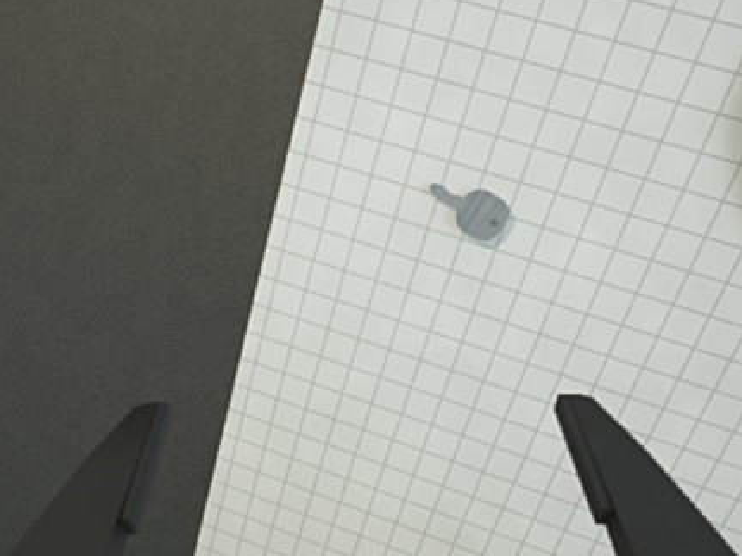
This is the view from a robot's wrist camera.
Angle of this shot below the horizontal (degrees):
70 degrees
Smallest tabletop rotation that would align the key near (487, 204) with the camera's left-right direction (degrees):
29 degrees
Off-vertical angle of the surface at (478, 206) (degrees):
90 degrees
